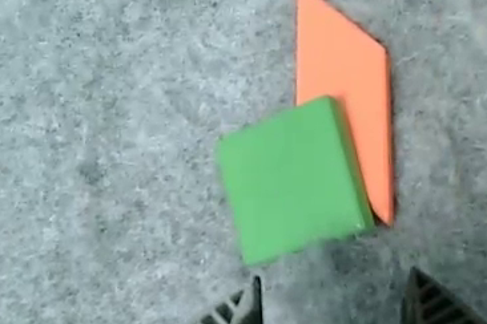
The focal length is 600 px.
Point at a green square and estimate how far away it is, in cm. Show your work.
Position in the image: (296, 195)
Opposite edges: (229, 199), (356, 160)
Apparent size = √((356 - 229)² + (199 - 160)²) = 133 px
True size ≈ 3.4 cm
Depth = focal length · true size / apparent size = 600 · 3.4 / 133 = 15.3 cm
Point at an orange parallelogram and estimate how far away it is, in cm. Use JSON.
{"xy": [341, 63], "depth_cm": 16.1}
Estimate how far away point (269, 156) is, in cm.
15.4
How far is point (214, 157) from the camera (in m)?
0.170
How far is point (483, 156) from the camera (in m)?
0.152
